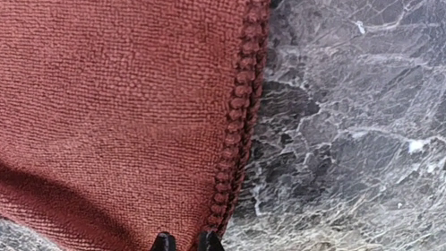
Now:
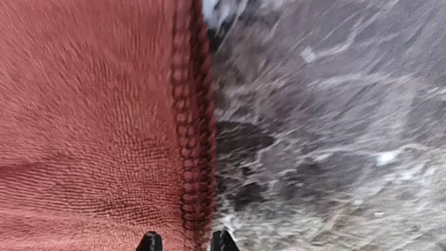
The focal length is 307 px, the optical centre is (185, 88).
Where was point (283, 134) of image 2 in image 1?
[326, 104]
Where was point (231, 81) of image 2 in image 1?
[286, 40]
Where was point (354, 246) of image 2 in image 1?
[369, 235]
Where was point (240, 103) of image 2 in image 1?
[291, 65]
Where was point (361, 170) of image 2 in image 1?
[391, 155]
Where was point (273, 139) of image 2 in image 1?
[317, 108]
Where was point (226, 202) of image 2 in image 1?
[259, 170]
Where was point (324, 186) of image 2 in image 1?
[355, 165]
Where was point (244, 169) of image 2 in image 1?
[283, 137]
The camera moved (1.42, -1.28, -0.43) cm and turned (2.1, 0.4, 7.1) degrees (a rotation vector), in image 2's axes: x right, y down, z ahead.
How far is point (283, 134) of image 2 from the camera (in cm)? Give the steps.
In image 1: (326, 104)
Lens distortion: too large to triangulate
Depth ≈ 10.2 cm
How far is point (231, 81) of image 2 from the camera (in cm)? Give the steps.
In image 1: (286, 40)
Lens distortion: too large to triangulate
Depth ≈ 9.7 cm
